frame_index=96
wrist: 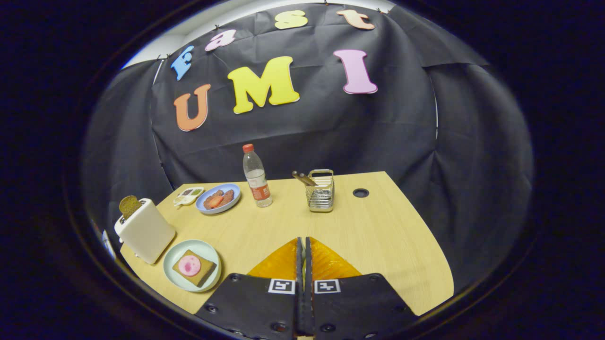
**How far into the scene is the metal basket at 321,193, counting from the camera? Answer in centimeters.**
44.1 centimeters.

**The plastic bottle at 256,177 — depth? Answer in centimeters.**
44.2 centimeters.

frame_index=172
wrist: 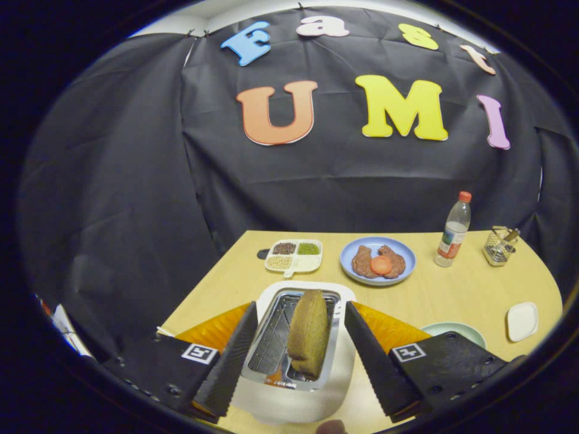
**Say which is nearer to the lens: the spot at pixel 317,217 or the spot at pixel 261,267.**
The spot at pixel 261,267.

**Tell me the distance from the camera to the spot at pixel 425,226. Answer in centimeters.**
68.0 centimeters.

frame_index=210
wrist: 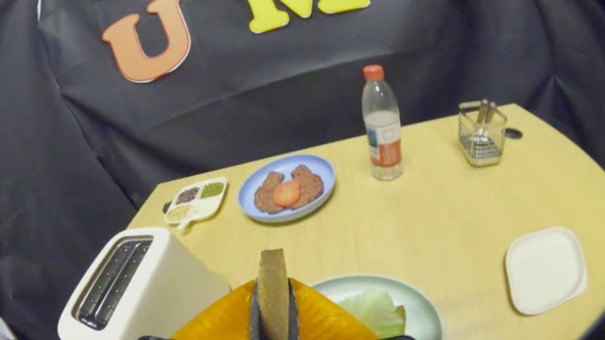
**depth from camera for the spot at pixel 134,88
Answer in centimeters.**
65.6 centimeters.

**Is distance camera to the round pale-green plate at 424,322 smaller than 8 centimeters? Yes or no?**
No.

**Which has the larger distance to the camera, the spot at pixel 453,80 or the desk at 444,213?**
The spot at pixel 453,80.

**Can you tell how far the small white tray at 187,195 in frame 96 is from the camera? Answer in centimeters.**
57.6 centimeters.

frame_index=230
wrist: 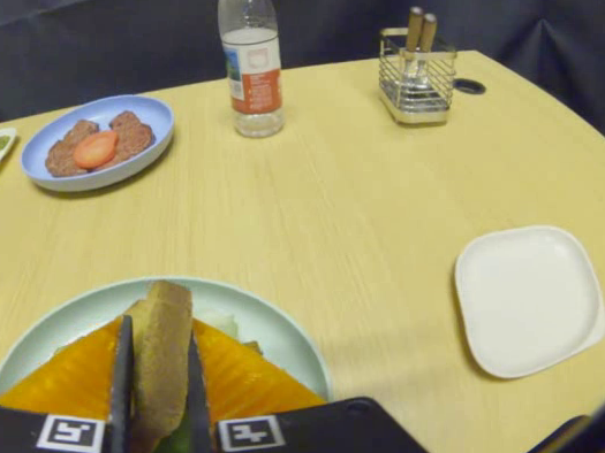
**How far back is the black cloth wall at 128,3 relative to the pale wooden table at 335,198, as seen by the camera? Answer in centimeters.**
14.8 centimeters.

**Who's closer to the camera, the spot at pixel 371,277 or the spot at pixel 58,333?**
The spot at pixel 58,333.

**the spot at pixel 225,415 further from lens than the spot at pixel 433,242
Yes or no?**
No.

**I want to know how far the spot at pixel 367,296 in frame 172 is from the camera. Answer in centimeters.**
37.5 centimeters.

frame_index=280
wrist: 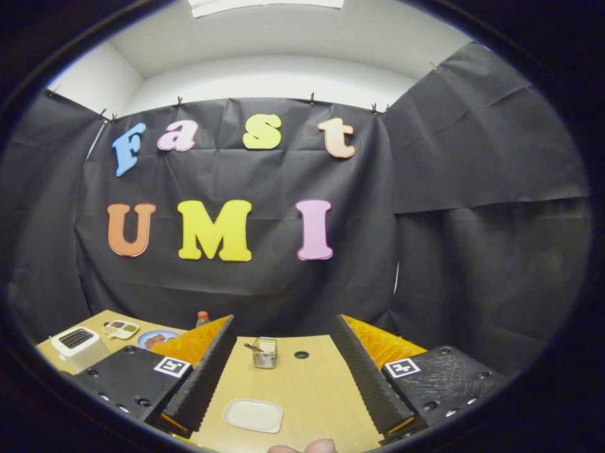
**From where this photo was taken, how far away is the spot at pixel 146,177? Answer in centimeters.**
79.8 centimeters.

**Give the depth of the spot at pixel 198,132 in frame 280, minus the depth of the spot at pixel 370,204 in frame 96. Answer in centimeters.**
45.1 centimeters.

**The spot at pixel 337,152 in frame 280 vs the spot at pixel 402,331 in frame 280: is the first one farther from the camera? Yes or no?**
Yes.

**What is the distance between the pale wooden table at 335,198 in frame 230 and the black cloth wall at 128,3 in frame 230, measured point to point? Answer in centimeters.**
55.9 centimeters.

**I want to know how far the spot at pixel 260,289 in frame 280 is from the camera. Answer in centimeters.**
86.4 centimeters.

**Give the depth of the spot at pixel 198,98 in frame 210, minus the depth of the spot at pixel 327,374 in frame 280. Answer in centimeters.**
22.9 centimeters.

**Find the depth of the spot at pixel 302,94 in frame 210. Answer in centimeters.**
71.1 centimeters.

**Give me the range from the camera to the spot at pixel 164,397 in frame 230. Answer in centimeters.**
9.4 centimeters.

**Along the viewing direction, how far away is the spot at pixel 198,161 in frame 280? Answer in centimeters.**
85.7 centimeters.

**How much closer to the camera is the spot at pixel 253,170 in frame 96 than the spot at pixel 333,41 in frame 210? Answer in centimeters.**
19.3 centimeters.

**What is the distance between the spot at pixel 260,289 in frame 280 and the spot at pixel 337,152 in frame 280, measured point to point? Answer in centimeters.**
85.0 centimeters.

